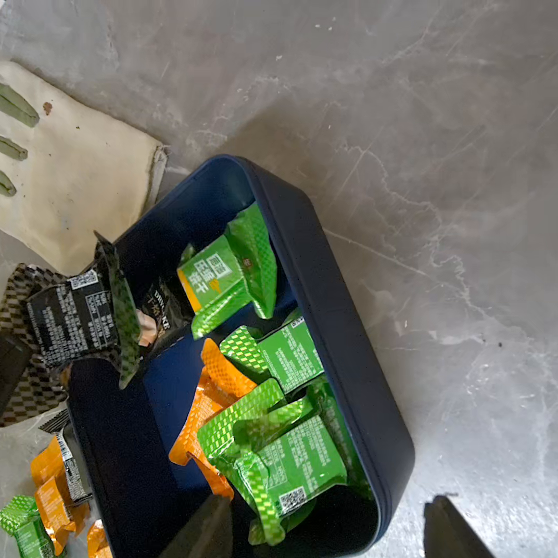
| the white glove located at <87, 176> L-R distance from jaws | Left 199 mm |
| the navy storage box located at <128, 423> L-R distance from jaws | Left 143 mm |
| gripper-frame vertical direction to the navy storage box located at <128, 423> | Down |
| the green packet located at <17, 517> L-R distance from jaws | Left 296 mm |
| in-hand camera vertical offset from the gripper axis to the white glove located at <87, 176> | Up 52 mm |
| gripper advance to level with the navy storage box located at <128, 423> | 137 mm |
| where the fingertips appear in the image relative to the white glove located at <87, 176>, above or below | Below |
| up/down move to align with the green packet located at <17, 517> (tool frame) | Down 232 mm |
